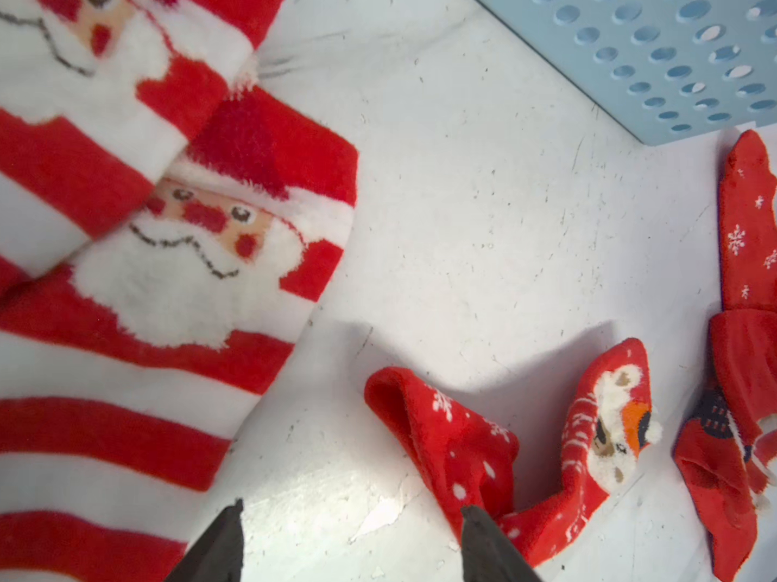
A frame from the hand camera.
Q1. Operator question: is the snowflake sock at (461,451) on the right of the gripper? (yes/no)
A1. yes

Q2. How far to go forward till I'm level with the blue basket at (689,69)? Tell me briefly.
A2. Approx. 13.0 centimeters.

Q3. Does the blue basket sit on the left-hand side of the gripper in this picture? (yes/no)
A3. no

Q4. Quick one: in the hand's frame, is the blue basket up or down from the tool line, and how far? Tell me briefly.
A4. 10.8 centimeters up relative to the gripper axis.

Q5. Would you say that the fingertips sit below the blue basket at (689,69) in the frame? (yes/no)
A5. Yes.

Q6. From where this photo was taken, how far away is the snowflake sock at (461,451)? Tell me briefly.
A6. Roughly 14.3 centimeters from the viewpoint.

